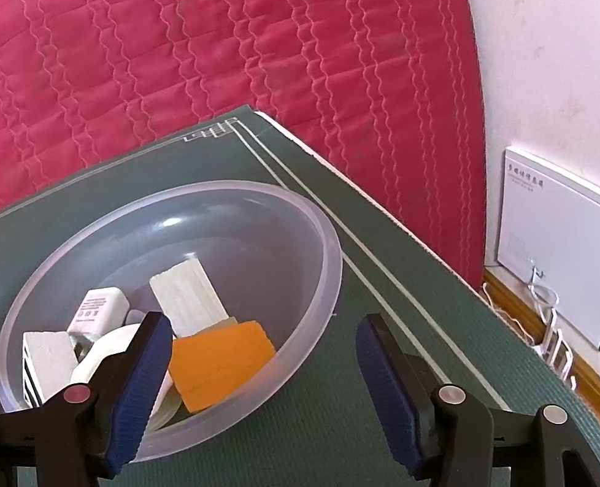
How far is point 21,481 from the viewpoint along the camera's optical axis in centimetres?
13.5

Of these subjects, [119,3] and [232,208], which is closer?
[232,208]

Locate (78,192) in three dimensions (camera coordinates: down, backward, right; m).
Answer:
(-0.067, -0.452, -0.302)

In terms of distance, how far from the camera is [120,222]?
283mm

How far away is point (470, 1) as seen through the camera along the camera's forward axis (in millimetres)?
614

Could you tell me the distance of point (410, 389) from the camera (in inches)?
3.14

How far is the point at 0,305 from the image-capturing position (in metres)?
0.274

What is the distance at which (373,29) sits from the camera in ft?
1.884

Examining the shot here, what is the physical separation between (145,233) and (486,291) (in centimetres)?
100.1

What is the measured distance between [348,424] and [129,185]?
1.269ft

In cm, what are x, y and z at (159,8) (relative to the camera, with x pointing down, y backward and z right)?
(-34.9, -45.5, -20.1)

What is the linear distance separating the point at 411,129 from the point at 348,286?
0.555 m

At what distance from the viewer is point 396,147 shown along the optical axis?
0.694 m

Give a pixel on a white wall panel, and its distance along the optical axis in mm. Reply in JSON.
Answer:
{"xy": [574, 247], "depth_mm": 633}

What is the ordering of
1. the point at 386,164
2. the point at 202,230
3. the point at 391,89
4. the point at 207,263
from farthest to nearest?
the point at 386,164
the point at 391,89
the point at 202,230
the point at 207,263

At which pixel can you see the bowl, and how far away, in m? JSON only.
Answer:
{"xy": [323, 247], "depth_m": 0.205}

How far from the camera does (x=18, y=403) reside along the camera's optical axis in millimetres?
141

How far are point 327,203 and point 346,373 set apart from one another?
0.159m

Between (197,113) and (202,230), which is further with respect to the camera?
(197,113)
